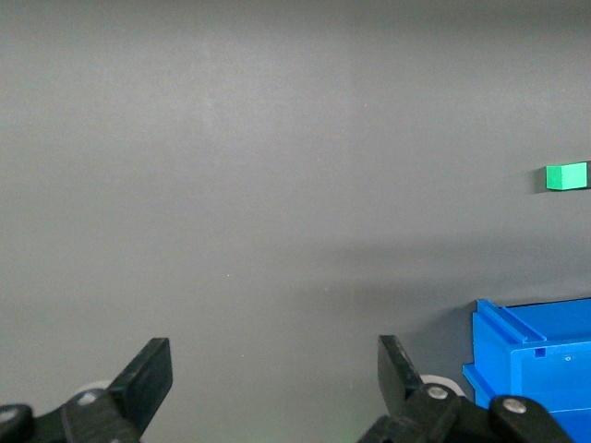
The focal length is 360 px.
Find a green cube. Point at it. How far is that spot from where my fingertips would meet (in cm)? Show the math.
Where the fingertips would meet: at (275, 360), depth ≈ 16.4 cm
Green cube: at (563, 177), depth ≈ 51.2 cm
Ahead = object depth − fingertip depth = 51.2 − 16.4 = 34.8 cm
Right of the fingertips ≈ 39.3 cm
Down from the fingertips ≈ -13.1 cm
Straight-line distance = √(ahead² + right² + down²) = √(34.8² + 39.3² + (-13.1)²) = 54.1 cm
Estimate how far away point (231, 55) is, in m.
0.517
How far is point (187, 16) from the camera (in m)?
0.508
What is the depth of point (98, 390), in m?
0.111
